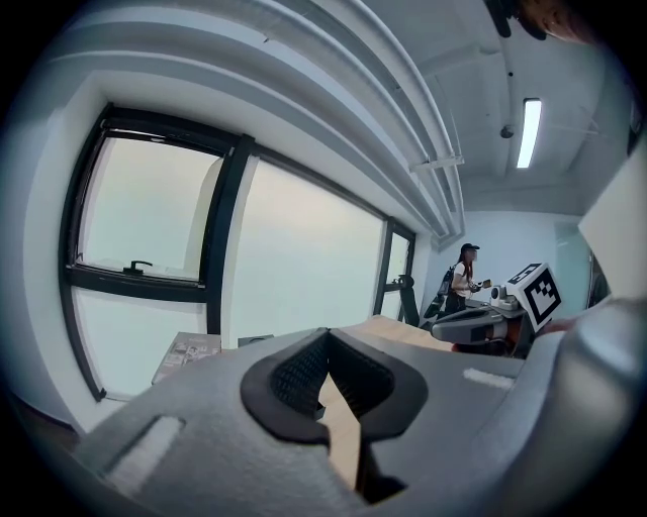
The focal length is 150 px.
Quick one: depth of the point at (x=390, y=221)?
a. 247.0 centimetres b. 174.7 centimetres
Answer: b
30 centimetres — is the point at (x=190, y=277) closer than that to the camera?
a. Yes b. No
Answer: b
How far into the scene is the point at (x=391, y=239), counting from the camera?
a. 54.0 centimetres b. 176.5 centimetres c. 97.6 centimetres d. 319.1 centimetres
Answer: b
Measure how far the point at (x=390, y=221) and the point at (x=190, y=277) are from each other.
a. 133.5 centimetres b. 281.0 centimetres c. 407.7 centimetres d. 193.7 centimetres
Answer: d
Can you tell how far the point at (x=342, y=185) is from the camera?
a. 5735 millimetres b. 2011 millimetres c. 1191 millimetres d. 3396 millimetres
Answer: c
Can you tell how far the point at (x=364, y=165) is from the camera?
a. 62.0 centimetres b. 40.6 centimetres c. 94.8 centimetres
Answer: c
